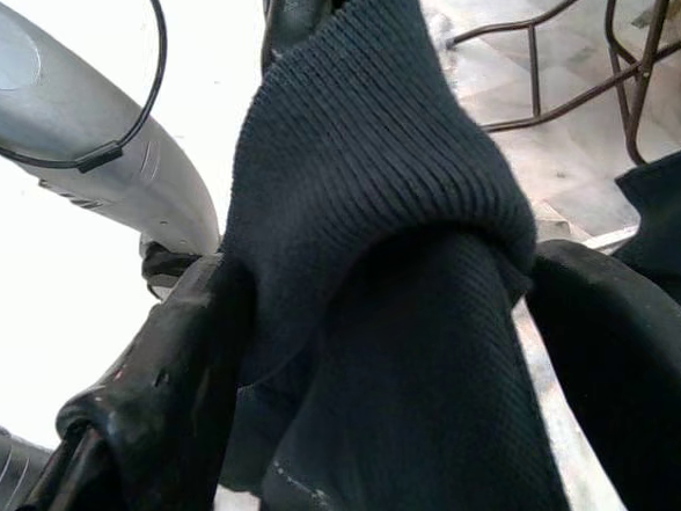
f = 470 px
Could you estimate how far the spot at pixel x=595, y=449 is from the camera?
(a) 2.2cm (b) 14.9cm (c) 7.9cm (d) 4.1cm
c
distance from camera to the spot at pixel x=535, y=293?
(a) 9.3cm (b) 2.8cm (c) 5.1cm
a
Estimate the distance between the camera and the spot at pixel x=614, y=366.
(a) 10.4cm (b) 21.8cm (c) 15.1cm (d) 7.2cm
d
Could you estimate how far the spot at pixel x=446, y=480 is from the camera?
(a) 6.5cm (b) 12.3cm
a
